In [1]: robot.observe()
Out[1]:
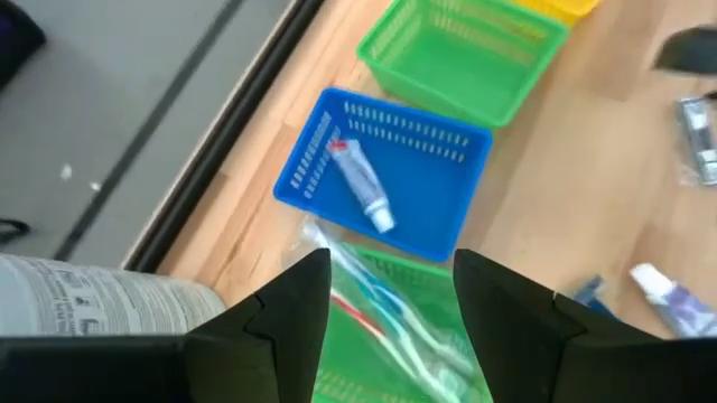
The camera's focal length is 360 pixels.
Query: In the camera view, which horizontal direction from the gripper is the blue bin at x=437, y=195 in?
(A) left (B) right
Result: B
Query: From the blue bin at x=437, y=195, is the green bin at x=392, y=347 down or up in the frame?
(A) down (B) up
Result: A
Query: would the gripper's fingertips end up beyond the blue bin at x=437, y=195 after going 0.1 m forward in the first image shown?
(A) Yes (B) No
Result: B
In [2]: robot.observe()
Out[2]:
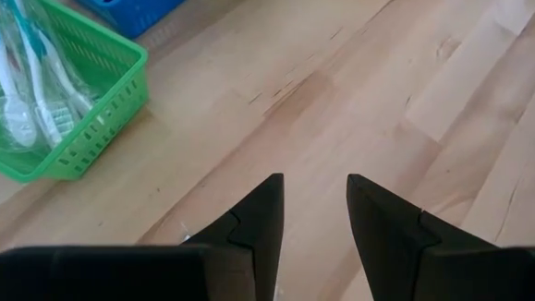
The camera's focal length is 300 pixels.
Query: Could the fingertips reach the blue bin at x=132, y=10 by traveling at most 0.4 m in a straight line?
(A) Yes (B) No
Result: A
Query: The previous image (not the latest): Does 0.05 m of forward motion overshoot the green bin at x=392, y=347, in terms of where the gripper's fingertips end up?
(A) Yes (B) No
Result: B
